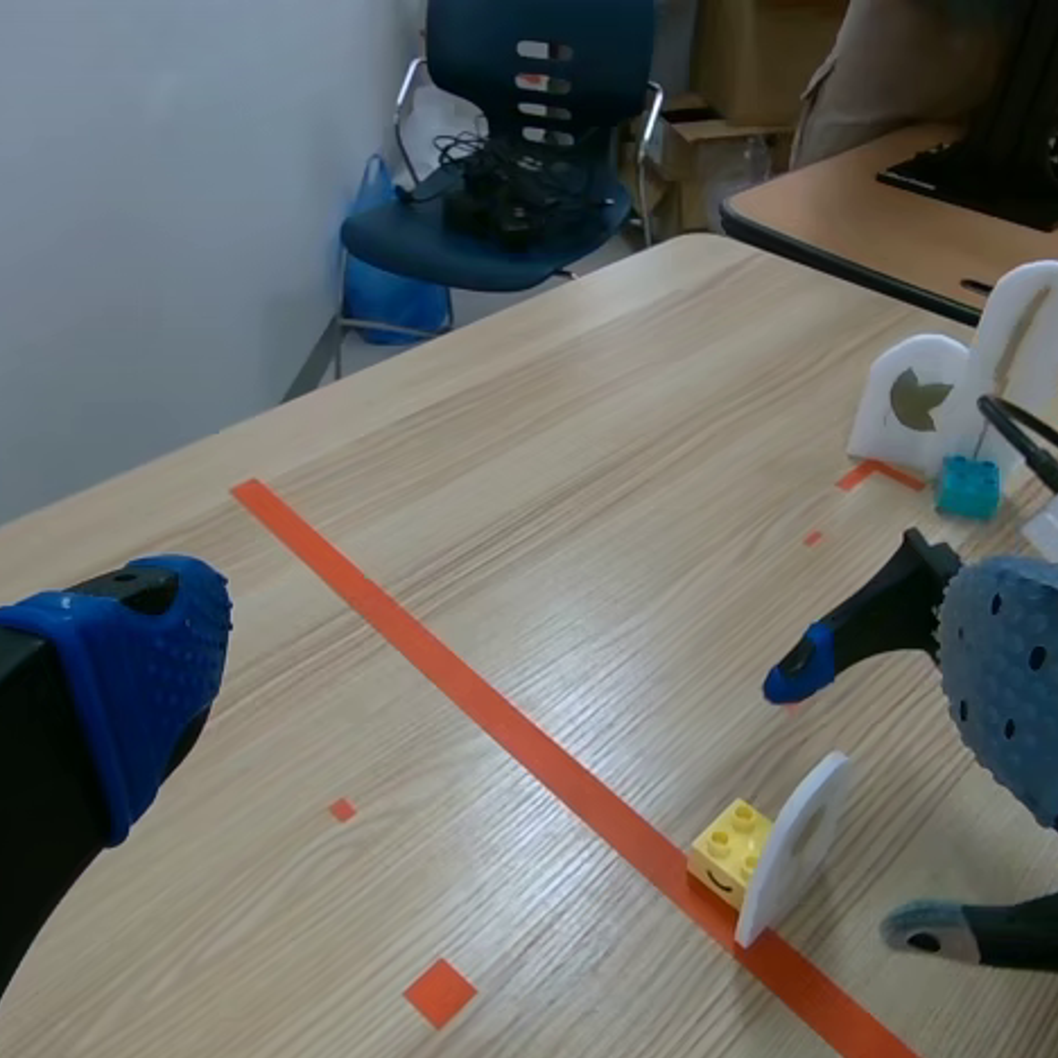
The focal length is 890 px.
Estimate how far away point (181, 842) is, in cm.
37.3
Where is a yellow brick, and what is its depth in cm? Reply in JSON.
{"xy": [726, 853], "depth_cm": 34.6}
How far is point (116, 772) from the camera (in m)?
0.093
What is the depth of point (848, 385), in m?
0.643
